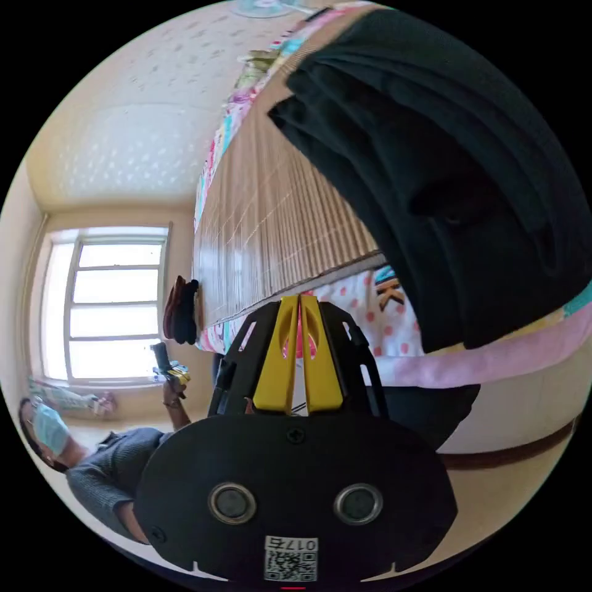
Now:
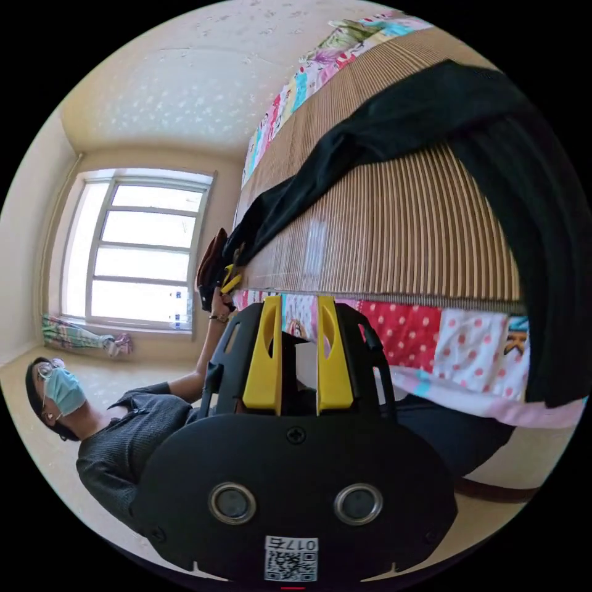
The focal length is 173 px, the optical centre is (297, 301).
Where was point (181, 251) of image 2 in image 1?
[149, 304]
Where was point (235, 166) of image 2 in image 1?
[187, 215]
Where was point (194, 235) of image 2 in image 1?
[159, 287]
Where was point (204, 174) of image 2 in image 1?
[160, 227]
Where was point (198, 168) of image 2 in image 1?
[154, 221]
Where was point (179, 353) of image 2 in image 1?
[162, 406]
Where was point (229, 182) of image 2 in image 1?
[182, 231]
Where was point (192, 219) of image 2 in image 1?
[155, 272]
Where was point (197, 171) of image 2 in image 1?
[154, 224]
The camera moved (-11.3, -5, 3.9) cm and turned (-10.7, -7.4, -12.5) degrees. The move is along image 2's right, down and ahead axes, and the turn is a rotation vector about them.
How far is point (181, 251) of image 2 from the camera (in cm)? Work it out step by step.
Same point in image 1: (149, 304)
Lens distortion: too large to triangulate
Depth ≈ 170.0 cm
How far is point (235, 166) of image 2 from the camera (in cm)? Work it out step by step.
Same point in image 1: (187, 215)
Lens distortion: too large to triangulate
Depth ≈ 163.2 cm
